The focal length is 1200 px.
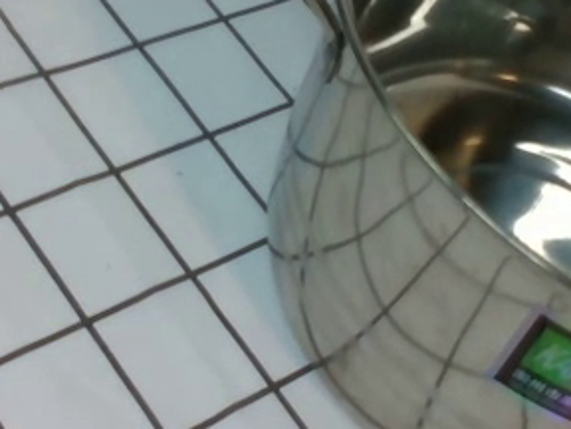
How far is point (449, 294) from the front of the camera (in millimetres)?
310

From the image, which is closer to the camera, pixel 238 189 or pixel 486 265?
pixel 486 265

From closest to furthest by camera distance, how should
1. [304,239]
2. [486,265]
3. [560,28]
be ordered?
[486,265] → [304,239] → [560,28]

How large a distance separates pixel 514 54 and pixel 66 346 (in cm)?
21.1

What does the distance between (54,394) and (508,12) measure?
0.727 feet

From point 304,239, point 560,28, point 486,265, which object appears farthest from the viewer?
point 560,28

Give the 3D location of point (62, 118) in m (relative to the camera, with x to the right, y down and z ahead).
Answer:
(-0.080, -0.034, 0.435)

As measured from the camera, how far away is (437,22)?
448 millimetres

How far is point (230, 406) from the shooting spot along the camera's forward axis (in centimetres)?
38.0

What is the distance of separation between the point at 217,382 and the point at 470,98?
0.163m

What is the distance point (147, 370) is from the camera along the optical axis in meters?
0.381

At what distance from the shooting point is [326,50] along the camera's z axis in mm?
339

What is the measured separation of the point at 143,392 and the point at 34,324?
0.041 metres

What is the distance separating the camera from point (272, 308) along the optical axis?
40.5 cm

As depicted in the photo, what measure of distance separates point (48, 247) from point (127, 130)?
6.0cm

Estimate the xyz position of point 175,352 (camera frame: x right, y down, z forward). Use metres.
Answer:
(-0.035, 0.044, 0.387)

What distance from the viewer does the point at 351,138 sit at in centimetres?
32.4

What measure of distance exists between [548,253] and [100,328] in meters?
0.171

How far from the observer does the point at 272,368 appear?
392 millimetres

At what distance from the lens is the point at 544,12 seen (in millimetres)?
460

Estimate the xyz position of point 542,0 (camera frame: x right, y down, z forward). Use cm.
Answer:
(9.8, -8.1, 45.6)

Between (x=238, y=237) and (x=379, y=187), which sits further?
(x=238, y=237)

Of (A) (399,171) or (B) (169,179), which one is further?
(B) (169,179)
